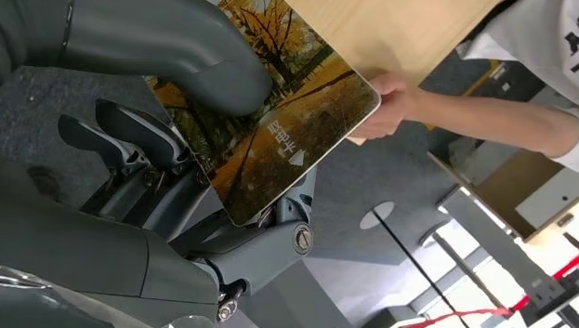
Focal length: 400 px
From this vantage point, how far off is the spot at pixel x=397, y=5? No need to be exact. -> About 19 inches
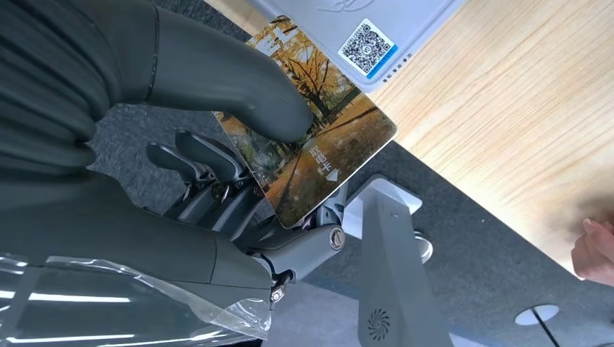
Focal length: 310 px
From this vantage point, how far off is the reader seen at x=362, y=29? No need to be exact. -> About 6 inches
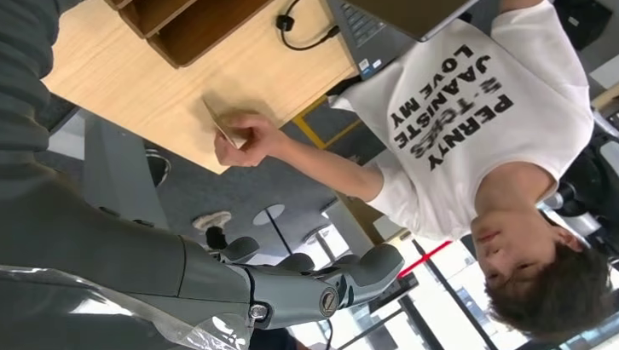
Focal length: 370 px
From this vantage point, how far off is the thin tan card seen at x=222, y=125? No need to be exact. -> About 23 inches
